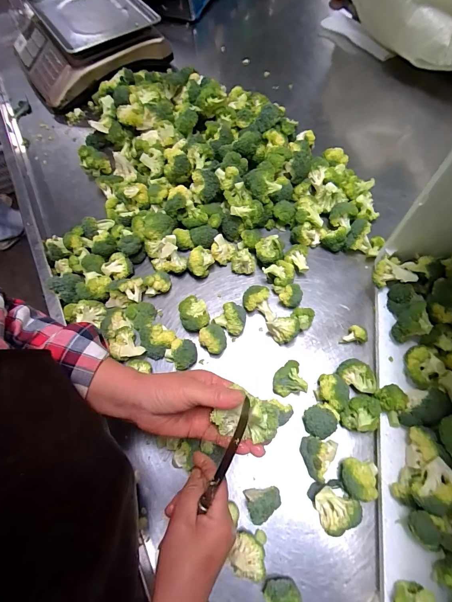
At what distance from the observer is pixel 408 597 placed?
1.115ft

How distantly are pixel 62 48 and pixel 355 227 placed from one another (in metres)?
0.771

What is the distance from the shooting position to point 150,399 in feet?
1.039

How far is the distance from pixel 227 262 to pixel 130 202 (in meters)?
0.225

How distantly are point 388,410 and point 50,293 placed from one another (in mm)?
556

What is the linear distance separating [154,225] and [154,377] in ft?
1.020

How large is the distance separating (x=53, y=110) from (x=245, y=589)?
1.020 m

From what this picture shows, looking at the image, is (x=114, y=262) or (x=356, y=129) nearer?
(x=114, y=262)

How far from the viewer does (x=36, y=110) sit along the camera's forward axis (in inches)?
30.82

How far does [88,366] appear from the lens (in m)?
0.336

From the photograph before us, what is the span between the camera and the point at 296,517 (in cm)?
43.3

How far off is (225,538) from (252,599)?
19.0 centimetres

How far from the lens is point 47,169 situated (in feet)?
2.318

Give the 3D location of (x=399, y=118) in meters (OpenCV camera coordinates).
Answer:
(0.460, -0.485, 0.797)

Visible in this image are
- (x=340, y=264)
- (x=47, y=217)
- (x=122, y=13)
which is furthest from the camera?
(x=122, y=13)

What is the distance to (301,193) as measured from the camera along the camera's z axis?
2.031 feet

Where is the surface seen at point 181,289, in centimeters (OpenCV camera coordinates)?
(-8.0, -2.2, 57.9)

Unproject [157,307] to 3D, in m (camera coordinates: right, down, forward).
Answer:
(-0.123, 0.011, 0.567)

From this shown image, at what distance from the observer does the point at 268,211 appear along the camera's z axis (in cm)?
59.7

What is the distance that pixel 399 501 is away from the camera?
0.391m

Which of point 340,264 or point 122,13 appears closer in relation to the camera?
point 340,264

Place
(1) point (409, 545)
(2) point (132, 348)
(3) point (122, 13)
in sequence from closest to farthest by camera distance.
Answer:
1. (1) point (409, 545)
2. (2) point (132, 348)
3. (3) point (122, 13)

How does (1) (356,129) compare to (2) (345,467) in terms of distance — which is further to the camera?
(1) (356,129)
